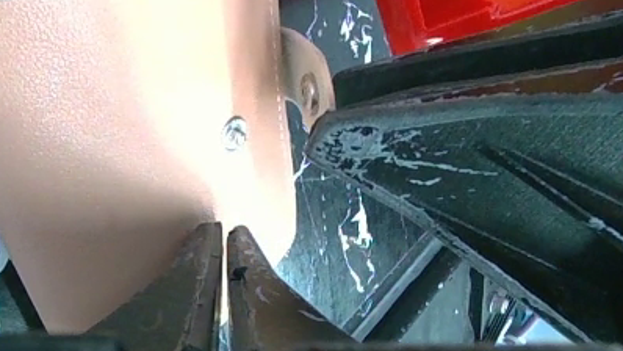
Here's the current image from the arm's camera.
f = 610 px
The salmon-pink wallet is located 5.5 centimeters from the end effector's fingertips.
